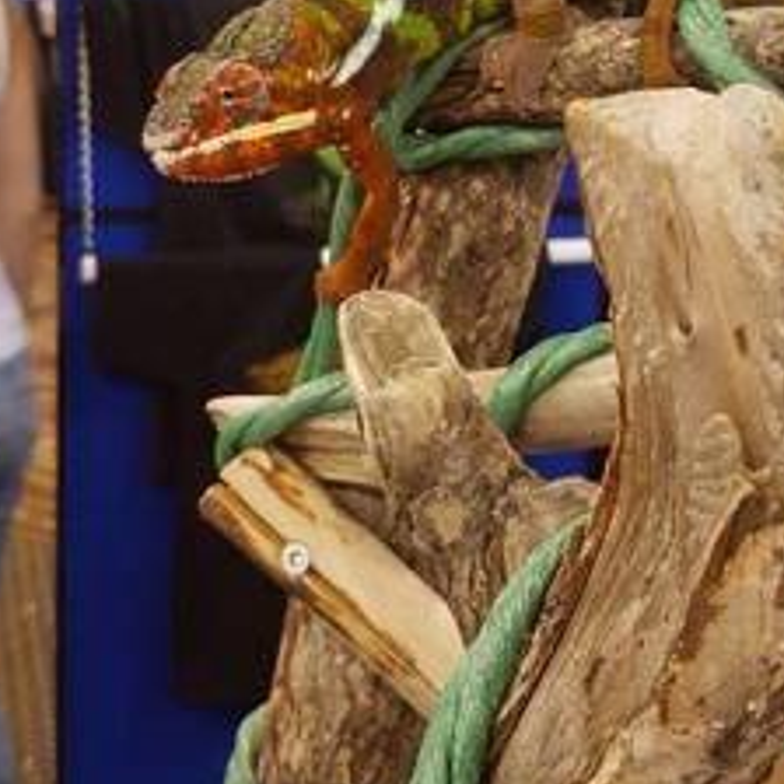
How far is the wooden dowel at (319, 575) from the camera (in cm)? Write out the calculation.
Endpoints: (225, 468), (451, 674)
Actual size ≈ 10.0 cm
Size in the image = sqrt((451 - 225)^2 + (674 - 468)^2) = 306 px
Focal length ≈ 1590 px
Depth = focal length * actual size / size in the image = 1590 * 10.0 / 306 = 52.0 cm
